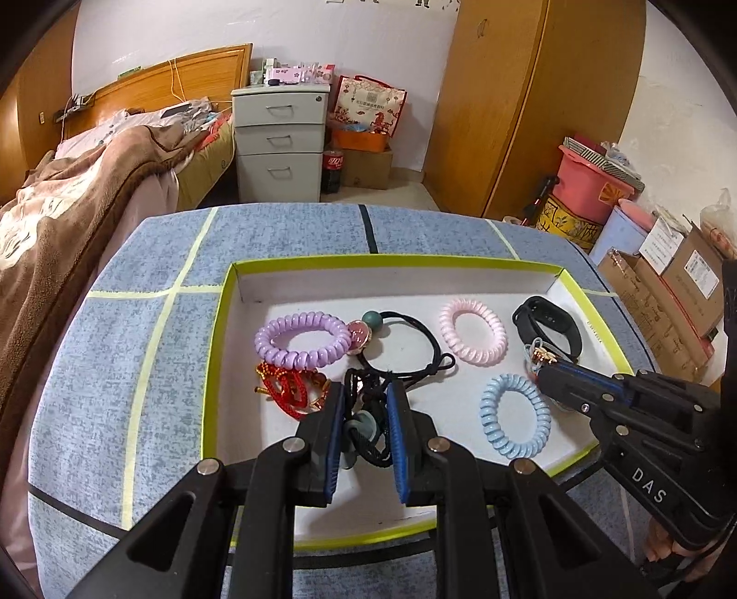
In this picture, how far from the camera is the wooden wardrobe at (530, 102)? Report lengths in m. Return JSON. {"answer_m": 0.602}
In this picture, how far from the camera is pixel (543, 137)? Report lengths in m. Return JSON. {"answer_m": 0.691}
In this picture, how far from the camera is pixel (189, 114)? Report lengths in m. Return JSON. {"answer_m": 0.850}
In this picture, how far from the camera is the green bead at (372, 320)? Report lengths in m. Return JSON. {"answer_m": 0.169}
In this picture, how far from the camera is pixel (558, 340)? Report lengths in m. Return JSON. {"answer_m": 0.195}
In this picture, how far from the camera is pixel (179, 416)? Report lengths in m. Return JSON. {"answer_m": 0.122}
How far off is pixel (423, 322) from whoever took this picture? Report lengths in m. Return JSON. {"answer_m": 0.187}
